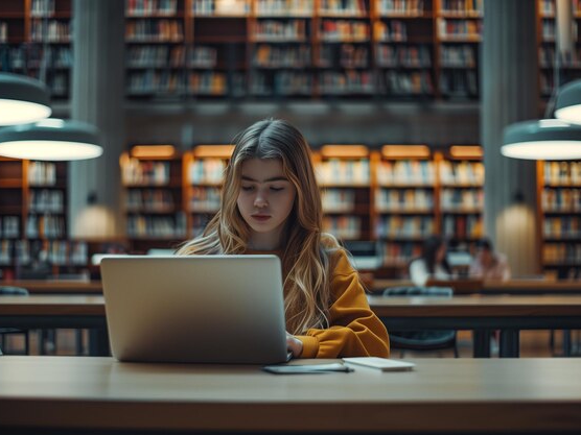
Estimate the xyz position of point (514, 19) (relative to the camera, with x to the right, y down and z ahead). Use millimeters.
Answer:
(2365, -2094, 8250)

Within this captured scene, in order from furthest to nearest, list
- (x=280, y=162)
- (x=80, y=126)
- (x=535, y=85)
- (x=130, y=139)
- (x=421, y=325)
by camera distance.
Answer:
1. (x=130, y=139)
2. (x=535, y=85)
3. (x=80, y=126)
4. (x=421, y=325)
5. (x=280, y=162)

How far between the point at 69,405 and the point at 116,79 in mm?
8092

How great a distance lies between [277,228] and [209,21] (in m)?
8.20

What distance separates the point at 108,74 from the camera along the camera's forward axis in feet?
28.5

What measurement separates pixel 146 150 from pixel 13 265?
2.15 meters

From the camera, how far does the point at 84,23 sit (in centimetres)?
863

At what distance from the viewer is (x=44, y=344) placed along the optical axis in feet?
18.5

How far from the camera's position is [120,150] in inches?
351

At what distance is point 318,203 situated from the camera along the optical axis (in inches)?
78.1

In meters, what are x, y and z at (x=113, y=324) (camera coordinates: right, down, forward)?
(-0.33, 0.20, 1.46)

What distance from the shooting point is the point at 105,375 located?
51.0 inches

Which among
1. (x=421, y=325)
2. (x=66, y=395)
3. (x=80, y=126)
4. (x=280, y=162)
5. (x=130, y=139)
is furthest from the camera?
(x=130, y=139)

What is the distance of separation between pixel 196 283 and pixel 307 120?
8610 millimetres

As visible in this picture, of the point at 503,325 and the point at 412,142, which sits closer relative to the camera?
the point at 503,325

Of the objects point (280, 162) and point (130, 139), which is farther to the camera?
point (130, 139)

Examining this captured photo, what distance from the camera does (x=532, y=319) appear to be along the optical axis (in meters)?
2.78

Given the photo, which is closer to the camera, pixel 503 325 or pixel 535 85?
pixel 503 325

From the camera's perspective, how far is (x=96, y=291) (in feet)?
14.6

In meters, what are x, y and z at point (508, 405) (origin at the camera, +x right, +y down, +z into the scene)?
(0.28, 0.24, 1.01)

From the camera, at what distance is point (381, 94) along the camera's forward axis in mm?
9563

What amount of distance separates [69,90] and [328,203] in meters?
3.53

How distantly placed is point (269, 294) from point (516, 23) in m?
7.62
